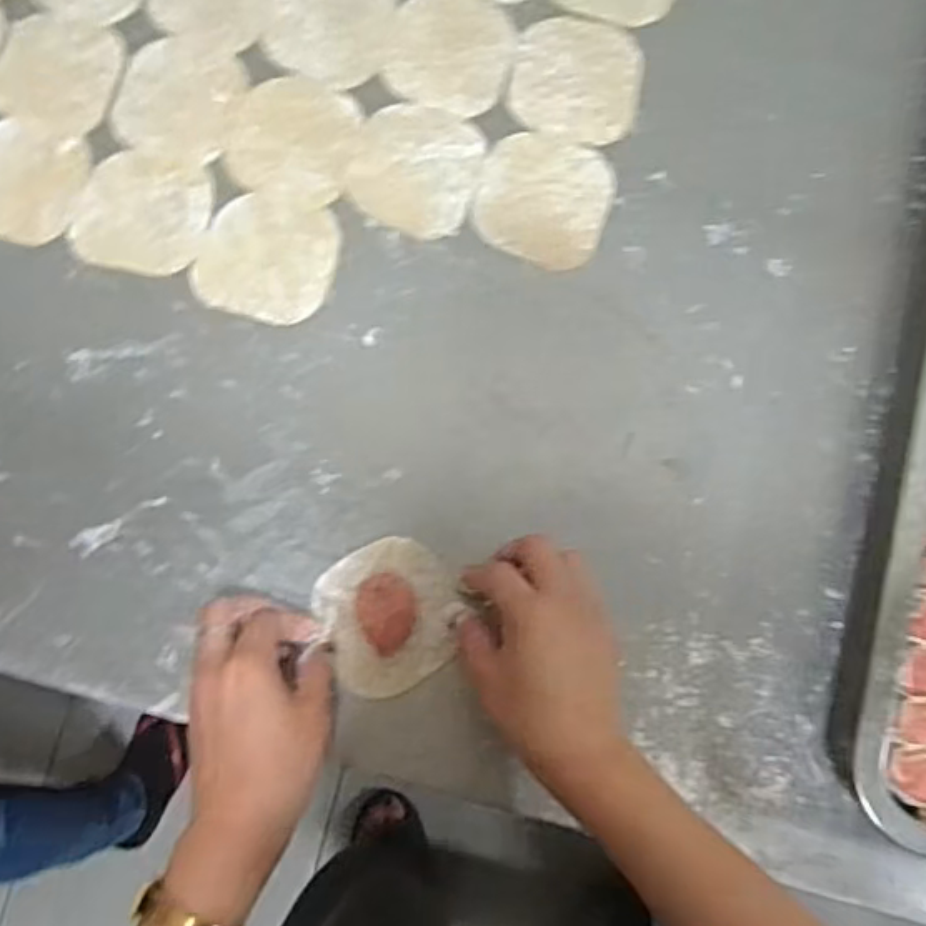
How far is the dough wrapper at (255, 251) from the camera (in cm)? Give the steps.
Endpoints: (189, 265), (338, 265)
Physical span ≈ 9.0 cm
Span in the image = 338 - 189 = 149 px
Focal length ≈ 930 px
Distance from the camera = focal length · physical span / span in the image = 930 · 9.0 / 149 = 56.2 cm
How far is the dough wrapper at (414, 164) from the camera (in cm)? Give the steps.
Endpoints: (436, 109), (398, 234)
Physical span ≈ 8.0 cm
Span in the image = √((436 - 398)² + (234 - 109)²) = 131 px
Distance from the camera = focal length · physical span / span in the image = 930 · 8.0 / 131 = 56.8 cm
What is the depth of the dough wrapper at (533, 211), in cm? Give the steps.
Endpoints: (480, 180), (607, 222)
Physical span ≈ 8.2 cm
Span in the image = √((607 - 480)² + (222 - 180)²) = 134 px
Distance from the camera = focal length · physical span / span in the image = 930 · 8.2 / 134 = 56.9 cm
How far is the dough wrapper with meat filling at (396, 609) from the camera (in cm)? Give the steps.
Endpoints: (386, 537), (386, 700)
Physical span ≈ 9.0 cm
Span in the image = 700 - 537 = 163 px
Distance from the camera = focal length · physical span / span in the image = 930 · 9.0 / 163 = 51.3 cm
